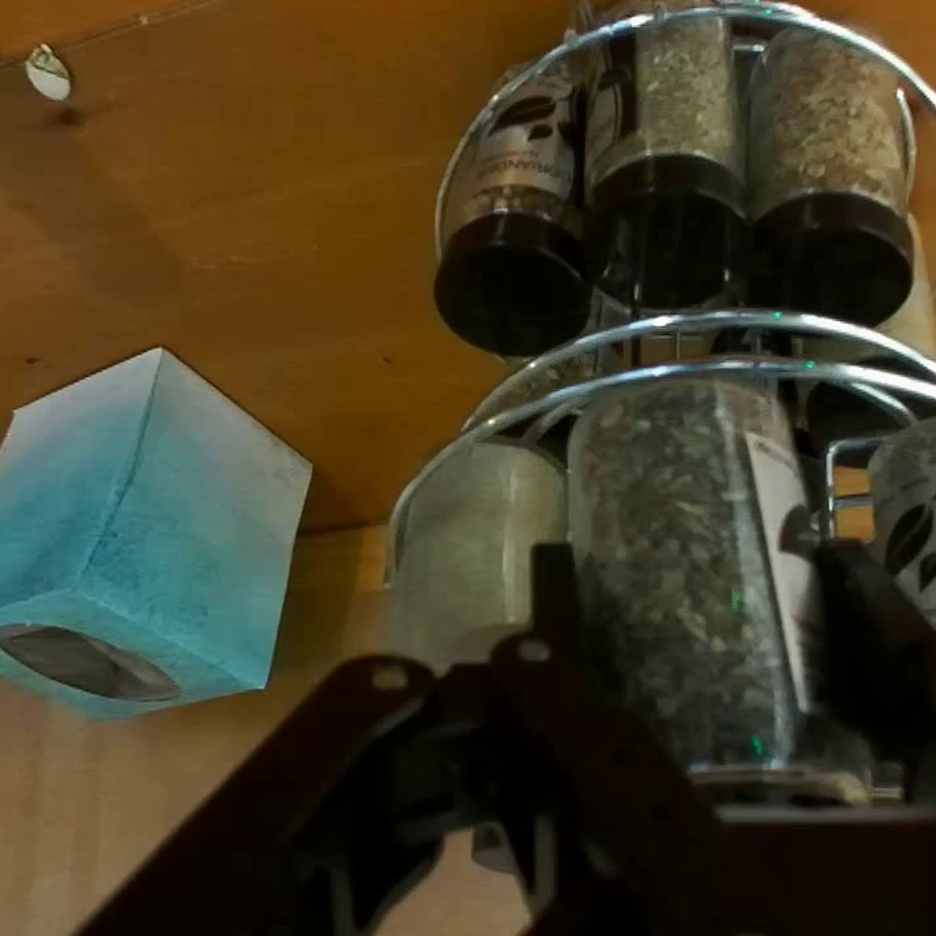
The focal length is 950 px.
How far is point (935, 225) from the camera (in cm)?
36.3
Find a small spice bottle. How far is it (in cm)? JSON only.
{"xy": [514, 258], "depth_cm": 25.6}
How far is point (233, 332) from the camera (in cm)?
44.0
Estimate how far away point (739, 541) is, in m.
0.145
